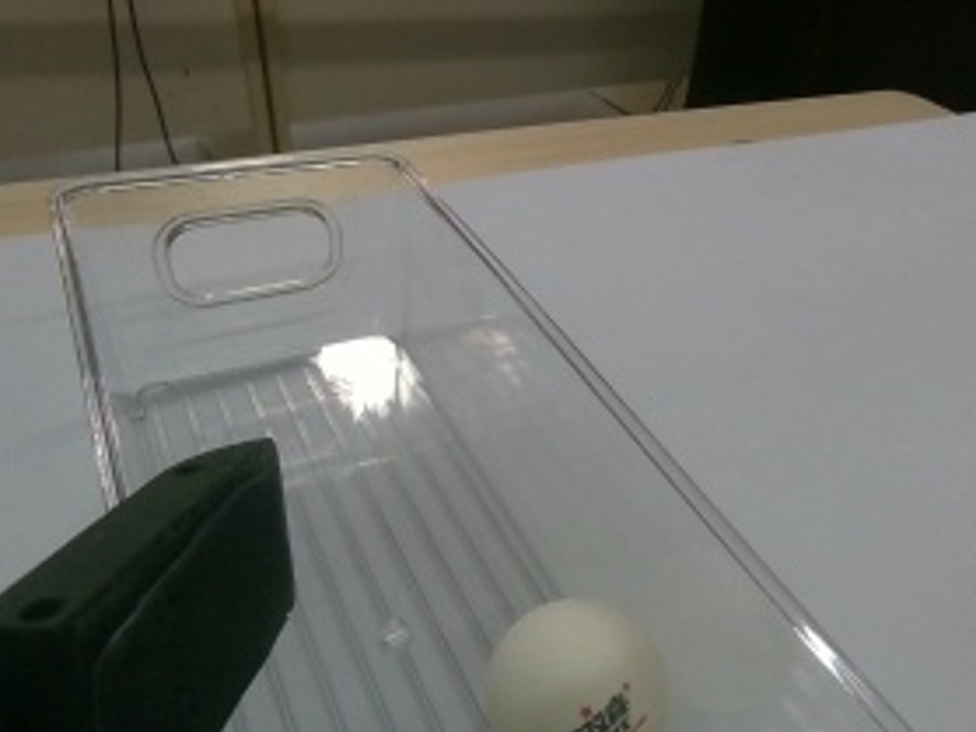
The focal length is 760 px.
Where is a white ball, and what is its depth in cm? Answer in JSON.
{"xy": [575, 677], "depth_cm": 15.3}
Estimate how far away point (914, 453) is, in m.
0.282
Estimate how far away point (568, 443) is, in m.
0.264
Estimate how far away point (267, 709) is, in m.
0.184
